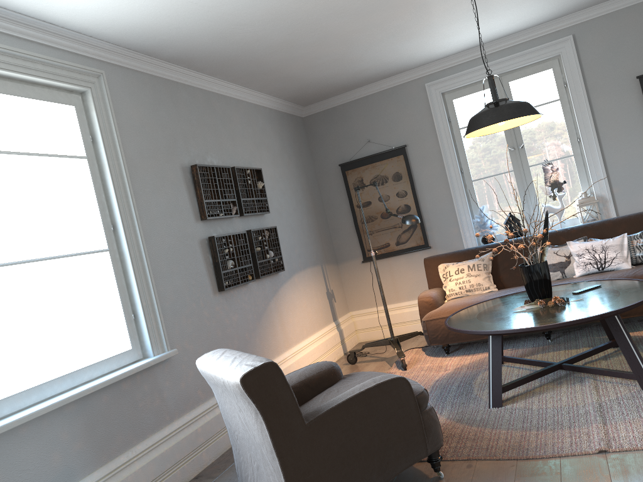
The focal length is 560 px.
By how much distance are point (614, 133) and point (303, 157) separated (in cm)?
309

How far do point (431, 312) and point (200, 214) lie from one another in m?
2.11

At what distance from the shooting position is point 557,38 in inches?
210

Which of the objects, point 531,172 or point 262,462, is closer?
point 262,462

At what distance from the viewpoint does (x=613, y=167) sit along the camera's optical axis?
5245mm

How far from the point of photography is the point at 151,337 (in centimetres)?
336

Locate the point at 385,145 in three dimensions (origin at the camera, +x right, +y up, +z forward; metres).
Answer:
(0.69, 1.00, 6.06)

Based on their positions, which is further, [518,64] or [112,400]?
[518,64]

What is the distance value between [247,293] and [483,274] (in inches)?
82.9

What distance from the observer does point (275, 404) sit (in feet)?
7.32

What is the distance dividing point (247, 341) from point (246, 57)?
220cm

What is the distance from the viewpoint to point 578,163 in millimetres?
5387

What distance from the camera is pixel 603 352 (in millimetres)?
3860

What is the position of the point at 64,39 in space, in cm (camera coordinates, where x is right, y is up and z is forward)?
(-149, 115, 322)

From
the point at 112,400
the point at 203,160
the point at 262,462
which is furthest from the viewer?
the point at 203,160

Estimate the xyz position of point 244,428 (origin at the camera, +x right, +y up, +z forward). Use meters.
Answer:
(-0.35, -0.86, 2.50)

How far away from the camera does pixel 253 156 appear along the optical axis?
5.09 m

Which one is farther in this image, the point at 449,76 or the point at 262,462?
the point at 449,76

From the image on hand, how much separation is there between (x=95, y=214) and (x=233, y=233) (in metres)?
1.17

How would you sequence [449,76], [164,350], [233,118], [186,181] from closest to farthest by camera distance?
[164,350], [186,181], [233,118], [449,76]

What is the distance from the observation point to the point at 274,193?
5.31 metres

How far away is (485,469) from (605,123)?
3902mm

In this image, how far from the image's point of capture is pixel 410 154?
5.96m
